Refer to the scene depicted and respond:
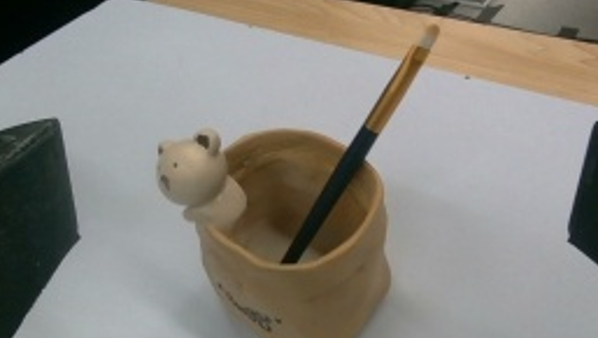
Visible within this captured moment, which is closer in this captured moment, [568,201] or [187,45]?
[568,201]

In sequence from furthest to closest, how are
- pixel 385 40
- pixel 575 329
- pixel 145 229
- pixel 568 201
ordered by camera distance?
pixel 385 40 > pixel 145 229 > pixel 568 201 > pixel 575 329

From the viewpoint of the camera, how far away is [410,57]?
0.178 metres

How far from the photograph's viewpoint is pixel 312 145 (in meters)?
0.218

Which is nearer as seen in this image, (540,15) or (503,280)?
(503,280)

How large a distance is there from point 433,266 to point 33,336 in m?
0.206

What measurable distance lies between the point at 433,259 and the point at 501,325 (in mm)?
43

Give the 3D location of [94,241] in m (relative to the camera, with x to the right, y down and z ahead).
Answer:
(-0.121, 0.043, 0.298)

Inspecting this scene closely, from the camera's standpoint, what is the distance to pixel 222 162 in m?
0.187

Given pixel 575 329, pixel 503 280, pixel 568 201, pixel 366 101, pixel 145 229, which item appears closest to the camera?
pixel 575 329

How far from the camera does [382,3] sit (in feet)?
5.237

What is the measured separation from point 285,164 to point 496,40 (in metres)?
0.264

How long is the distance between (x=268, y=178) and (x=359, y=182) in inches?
1.92

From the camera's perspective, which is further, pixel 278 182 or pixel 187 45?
pixel 187 45

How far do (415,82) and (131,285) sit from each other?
0.226 metres

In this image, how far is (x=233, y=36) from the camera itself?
0.444m

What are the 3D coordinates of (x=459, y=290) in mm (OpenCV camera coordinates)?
(75, 57, 239)

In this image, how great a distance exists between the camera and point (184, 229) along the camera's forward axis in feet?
0.961

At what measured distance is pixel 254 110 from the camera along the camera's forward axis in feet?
1.184

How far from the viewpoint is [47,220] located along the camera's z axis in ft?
0.251

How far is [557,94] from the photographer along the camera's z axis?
35.2 cm

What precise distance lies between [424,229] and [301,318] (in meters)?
0.100

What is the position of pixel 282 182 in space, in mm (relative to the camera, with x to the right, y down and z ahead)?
(-8, 6, 240)
